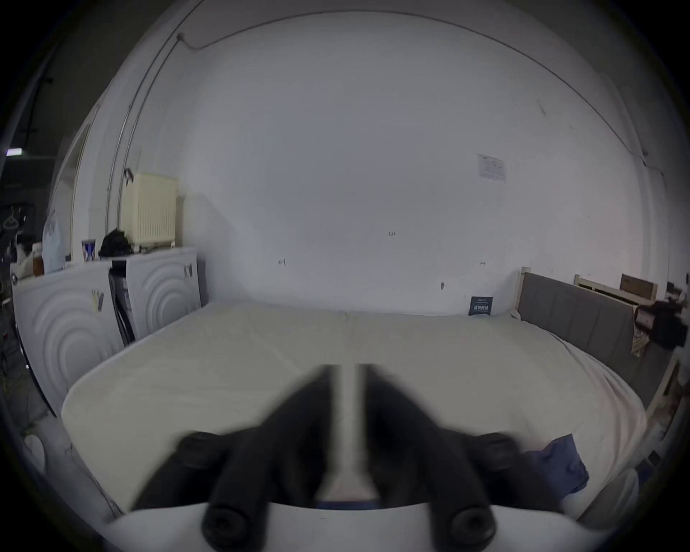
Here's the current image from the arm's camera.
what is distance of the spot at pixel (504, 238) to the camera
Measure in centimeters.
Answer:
About 107.0 cm from the camera.
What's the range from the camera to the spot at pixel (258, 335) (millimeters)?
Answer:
Roughly 775 mm from the viewpoint.
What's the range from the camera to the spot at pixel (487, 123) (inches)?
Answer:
Roughly 36.4 in from the viewpoint.
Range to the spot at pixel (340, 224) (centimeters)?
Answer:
Estimated at 114.4 cm.
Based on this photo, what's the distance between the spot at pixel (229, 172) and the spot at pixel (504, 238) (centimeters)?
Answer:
Roughly 188.9 cm in a straight line.
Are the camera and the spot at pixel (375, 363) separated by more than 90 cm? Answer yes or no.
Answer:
No
